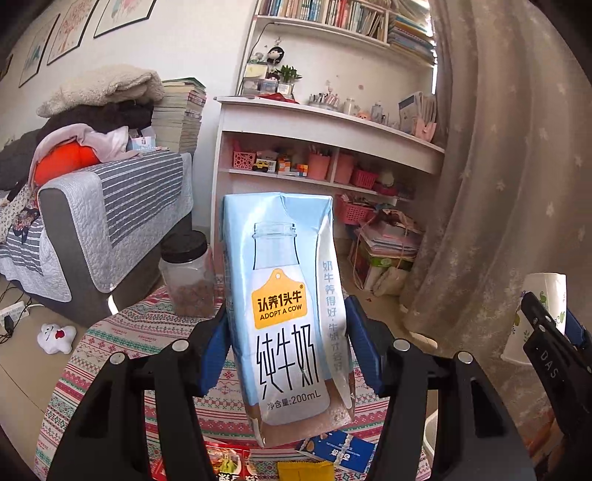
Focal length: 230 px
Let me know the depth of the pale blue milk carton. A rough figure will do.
97 millimetres

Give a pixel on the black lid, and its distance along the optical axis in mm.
(184,246), 364 millimetres

